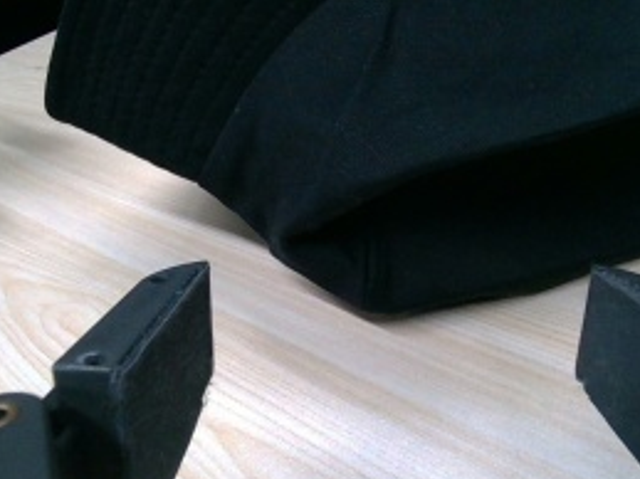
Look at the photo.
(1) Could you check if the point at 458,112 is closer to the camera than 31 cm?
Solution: Yes.
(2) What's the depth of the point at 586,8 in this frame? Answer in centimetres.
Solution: 14.4 cm.
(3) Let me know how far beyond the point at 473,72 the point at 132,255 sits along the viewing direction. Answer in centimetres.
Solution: 11.5 cm.
